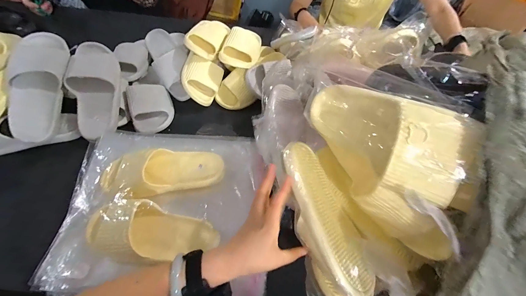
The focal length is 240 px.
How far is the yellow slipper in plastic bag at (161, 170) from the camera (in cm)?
51.4
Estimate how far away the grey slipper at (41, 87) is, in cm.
59.6
